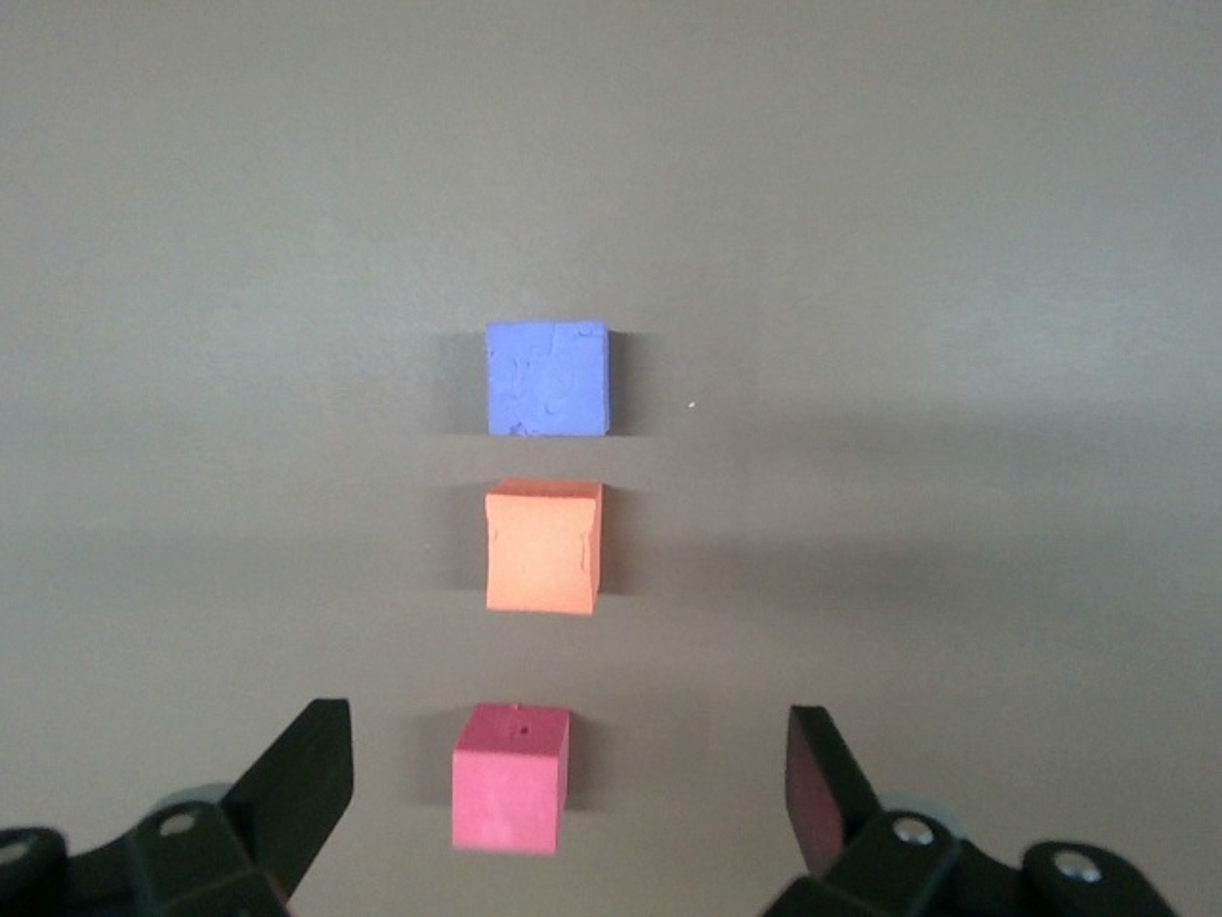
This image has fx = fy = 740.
Prompt: What's the camera depth reading for the purple-blue cube at (548, 379)?
1) 38.4 centimeters
2) 10.0 centimeters
3) 19.6 centimeters
Response: 1) 38.4 centimeters

Prompt: Do you know how wide the red-pink cube at (510, 778) is?
1) 6.5 centimeters
2) 13.0 centimeters
Response: 1) 6.5 centimeters

Prompt: What depth does the camera see the orange block at?
1) 66.9 centimeters
2) 23.6 centimeters
3) 39.7 centimeters
Response: 3) 39.7 centimeters

Prompt: Is the breadth of the purple-blue cube at (548, 379) smaller than 4.3 centimeters?
1) Yes
2) No
Response: 2) No

